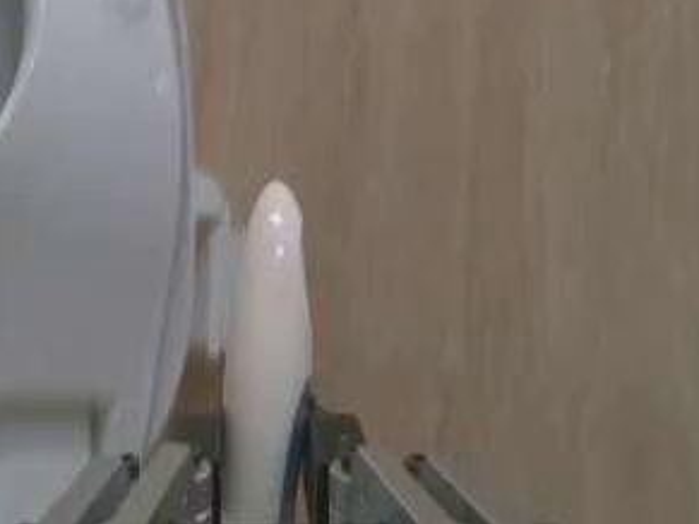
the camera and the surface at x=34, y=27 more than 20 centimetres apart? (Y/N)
Y

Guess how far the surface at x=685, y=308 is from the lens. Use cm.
57.3 centimetres

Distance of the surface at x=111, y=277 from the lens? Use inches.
14.0 inches

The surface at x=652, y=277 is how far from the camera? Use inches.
23.1 inches

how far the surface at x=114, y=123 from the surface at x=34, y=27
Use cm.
4.9 centimetres

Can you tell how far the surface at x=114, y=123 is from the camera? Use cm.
35.9 centimetres

